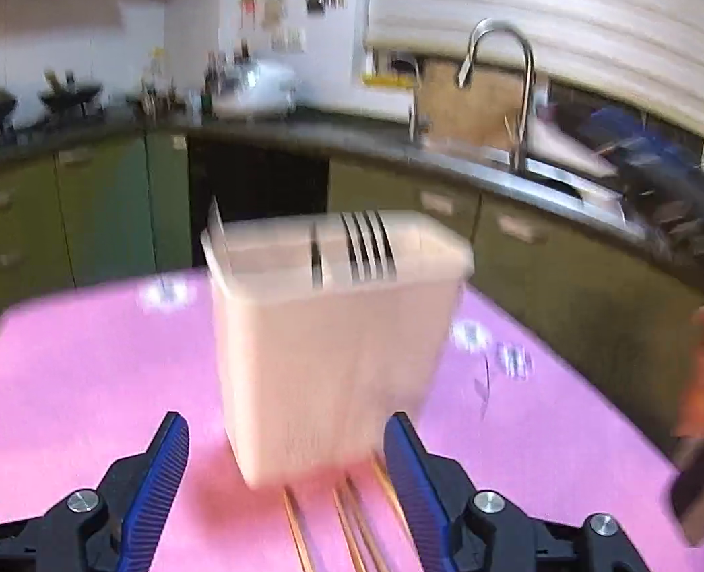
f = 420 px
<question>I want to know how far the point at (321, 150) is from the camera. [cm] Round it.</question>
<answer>Close to 104 cm.</answer>
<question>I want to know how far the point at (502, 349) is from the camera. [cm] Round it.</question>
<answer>Close to 44 cm.</answer>
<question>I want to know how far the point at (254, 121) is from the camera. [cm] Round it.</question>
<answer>Close to 133 cm.</answer>
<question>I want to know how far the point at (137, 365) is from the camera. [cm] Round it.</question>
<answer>Close to 34 cm.</answer>
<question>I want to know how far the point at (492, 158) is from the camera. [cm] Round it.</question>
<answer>Close to 122 cm.</answer>
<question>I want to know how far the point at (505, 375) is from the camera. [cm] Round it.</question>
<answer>Close to 40 cm.</answer>
